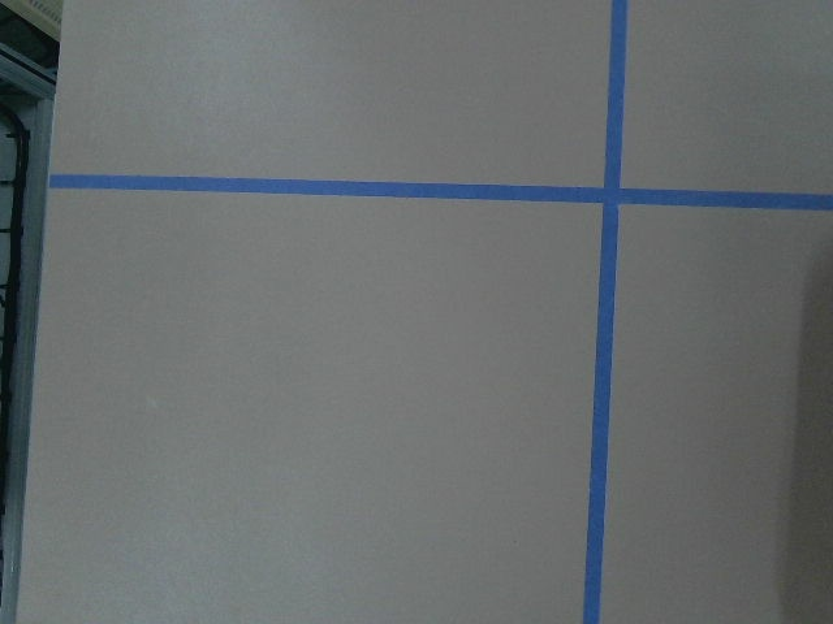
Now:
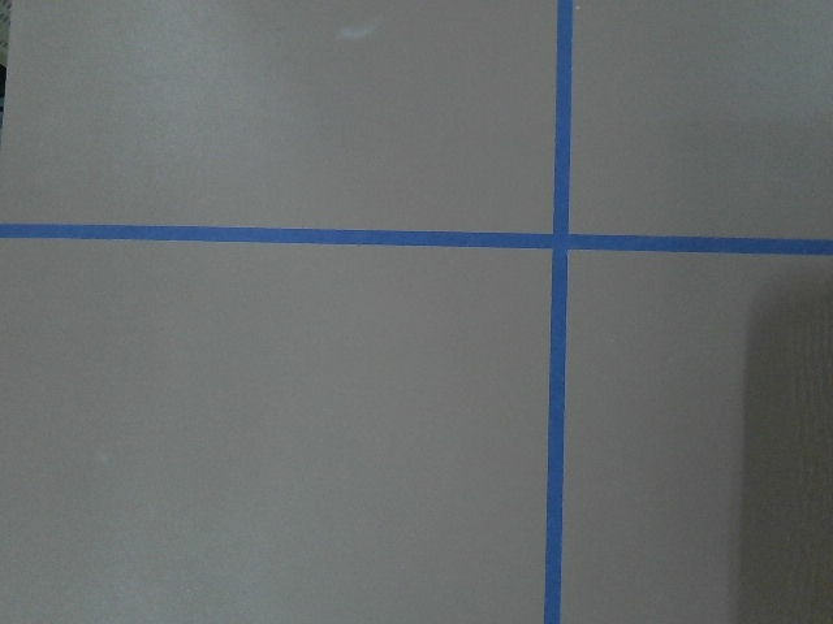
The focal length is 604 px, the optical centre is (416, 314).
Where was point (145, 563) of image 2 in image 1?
[192, 507]
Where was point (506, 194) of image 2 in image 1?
[557, 147]
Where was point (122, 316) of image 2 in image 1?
[173, 266]
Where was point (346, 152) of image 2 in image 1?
[395, 105]
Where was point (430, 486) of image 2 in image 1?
[473, 439]
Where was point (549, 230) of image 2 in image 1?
[600, 184]
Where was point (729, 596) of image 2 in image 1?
[775, 556]
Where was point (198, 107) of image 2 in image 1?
[248, 59]
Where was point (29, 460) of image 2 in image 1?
[81, 405]
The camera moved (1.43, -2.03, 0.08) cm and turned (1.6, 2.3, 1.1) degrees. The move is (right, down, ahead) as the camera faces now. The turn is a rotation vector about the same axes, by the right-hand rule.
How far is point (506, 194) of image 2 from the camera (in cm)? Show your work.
In image 1: (557, 147)
Lens distortion: small
With the camera's turn undone = (557, 147) rotated by (-1.6, -2.3, -1.1) degrees = (528, 164)
Parallax in y = 164 - 194 = -30 px
Pixels from centre = 164 - 314 = -150 px
Depth = (focal length · move down - pixels from centre · move ahead) / parallax = (604 · (-2.03) - (-150) · 0.08) / (-30) = (-1226.12 - (-12)) / (-30) = -1214.12 / (-30) = 40.5 cm
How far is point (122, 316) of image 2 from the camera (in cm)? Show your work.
In image 1: (173, 266)
Lens distortion: small
With the camera's turn undone = (173, 266) rotated by (-1.6, -2.3, -1.1) degrees = (144, 287)
Parallax in y = 287 - 316 = -29 px
Pixels from centre = 287 - 314 = -27 px
Depth = (focal length · move down - pixels from centre · move ahead) / parallax = (604 · (-2.03) - (-27) · 0.08) / (-29) = (-1226.12 - (-2.16)) / (-29) = -1223.96 / (-29) = 42.2 cm
